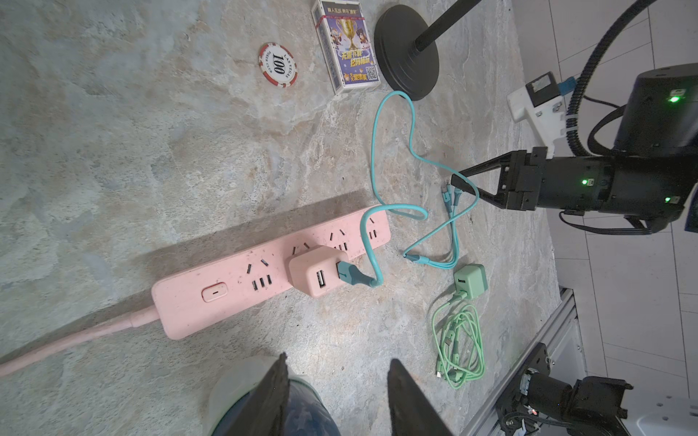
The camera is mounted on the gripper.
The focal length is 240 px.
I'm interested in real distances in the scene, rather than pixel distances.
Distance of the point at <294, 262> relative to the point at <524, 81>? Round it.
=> 64cm
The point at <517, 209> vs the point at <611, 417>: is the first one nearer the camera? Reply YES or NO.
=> YES
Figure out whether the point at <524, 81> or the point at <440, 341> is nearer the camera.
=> The point at <440, 341>
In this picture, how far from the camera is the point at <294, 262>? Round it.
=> 19cm
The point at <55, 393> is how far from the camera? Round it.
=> 16cm
